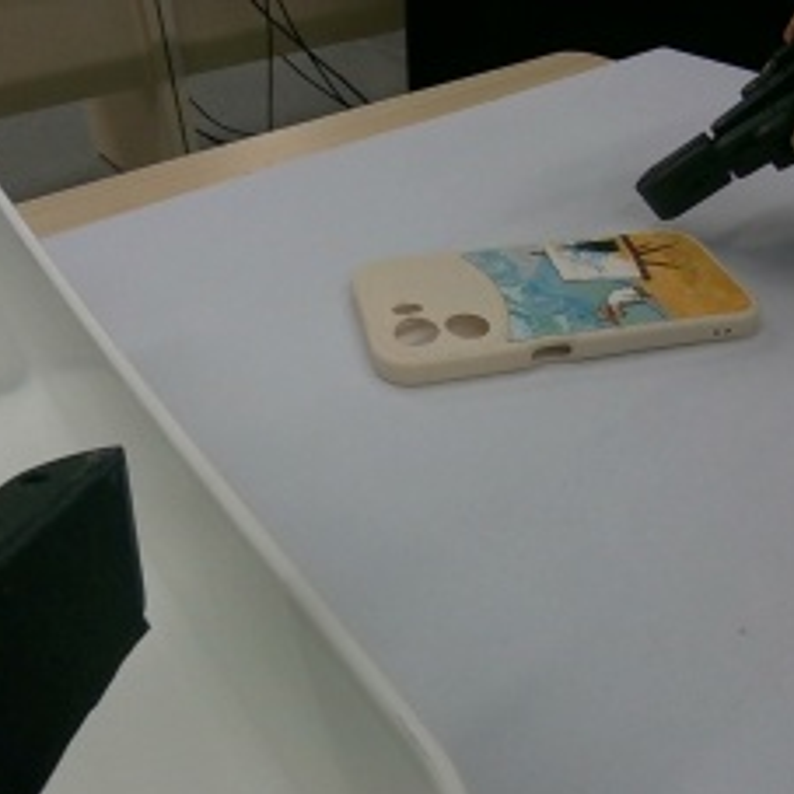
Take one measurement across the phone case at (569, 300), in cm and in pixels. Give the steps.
Real span ≈ 16.6 cm
Edges: (362, 327), (733, 280)
Span in pixels = √((733 − 362)² + (327 − 280)²) = 374 px
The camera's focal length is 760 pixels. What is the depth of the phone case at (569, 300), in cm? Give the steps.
Depth = focal length × real span ÷ span in pixels = 760 × 16.6 ÷ 374 = 33.7 cm
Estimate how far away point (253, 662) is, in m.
0.162
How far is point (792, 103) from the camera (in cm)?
32.9
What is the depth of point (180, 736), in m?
0.192
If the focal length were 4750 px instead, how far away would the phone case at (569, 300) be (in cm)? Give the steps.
Depth = focal length × real span ÷ span in pixels = 4750 × 16.6 ÷ 374 = 210.8 cm
